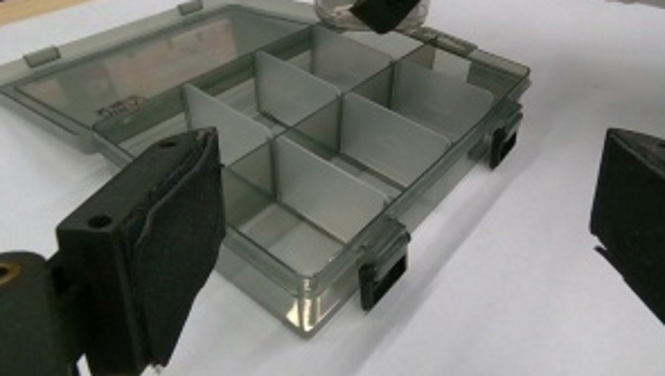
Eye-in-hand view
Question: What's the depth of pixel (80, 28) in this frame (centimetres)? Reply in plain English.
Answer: From the viewpoint of this photo, pixel (80, 28) is 38.1 cm away.

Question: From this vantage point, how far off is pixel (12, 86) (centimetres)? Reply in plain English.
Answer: Measured from the camera, pixel (12, 86) is 30.7 cm away.

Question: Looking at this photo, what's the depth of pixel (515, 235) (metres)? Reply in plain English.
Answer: Relative to the camera, pixel (515, 235) sits at a depth of 0.234 m.

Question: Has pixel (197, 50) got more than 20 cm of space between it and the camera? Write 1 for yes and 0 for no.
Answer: 1

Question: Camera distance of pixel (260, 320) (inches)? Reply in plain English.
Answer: Along the camera's viewing axis, pixel (260, 320) is 7.8 in out.

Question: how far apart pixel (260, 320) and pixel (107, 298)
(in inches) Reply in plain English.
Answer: Measured in 3D, the distance from pixel (260, 320) to pixel (107, 298) is 5.2 in.

